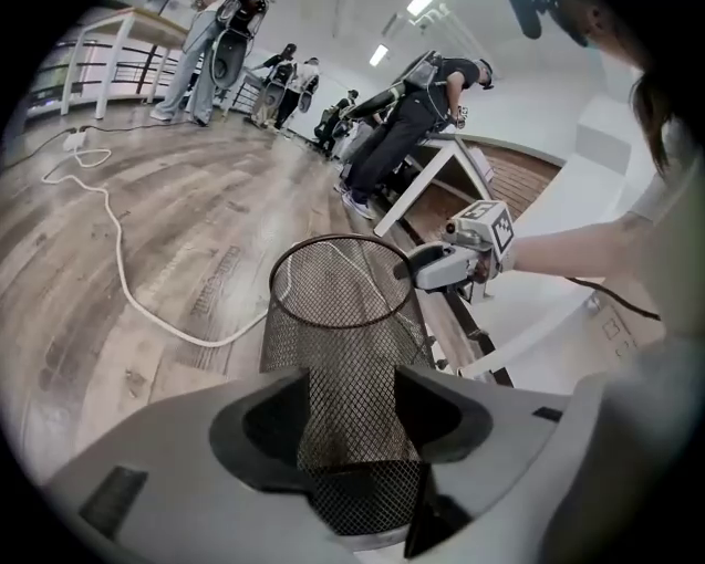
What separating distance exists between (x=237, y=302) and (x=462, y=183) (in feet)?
5.28

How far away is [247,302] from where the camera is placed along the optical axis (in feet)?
0.93

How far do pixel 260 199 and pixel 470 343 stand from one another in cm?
129.8

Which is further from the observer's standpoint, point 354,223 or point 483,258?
point 354,223

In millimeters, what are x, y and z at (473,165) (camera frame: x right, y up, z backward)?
(724, 706, -756)

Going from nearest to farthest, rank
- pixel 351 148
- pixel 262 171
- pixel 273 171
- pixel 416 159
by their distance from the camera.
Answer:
1. pixel 262 171
2. pixel 273 171
3. pixel 416 159
4. pixel 351 148

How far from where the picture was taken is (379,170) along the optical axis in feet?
3.35

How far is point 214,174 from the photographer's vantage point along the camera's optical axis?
47.2 cm

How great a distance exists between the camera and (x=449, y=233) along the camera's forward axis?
0.25 meters

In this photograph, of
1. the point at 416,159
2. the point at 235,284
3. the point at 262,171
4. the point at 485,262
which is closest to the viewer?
the point at 485,262

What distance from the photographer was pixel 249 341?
24.1 centimetres

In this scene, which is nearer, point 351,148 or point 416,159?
point 416,159

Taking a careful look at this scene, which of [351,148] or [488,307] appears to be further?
[351,148]

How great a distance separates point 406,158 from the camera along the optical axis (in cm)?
169.8

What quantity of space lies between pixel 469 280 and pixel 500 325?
3.041ft

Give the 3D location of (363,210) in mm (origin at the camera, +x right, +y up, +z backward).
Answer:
(84, 541, -1207)

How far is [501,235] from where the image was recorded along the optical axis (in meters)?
0.19

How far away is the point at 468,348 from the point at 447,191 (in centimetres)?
166.4

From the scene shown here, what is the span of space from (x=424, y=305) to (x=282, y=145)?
2347 millimetres

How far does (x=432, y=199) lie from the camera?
177.9 centimetres

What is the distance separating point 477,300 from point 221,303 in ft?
1.44

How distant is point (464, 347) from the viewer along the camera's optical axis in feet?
2.47

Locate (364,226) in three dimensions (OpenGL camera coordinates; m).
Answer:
(0.080, 0.369, -1.069)
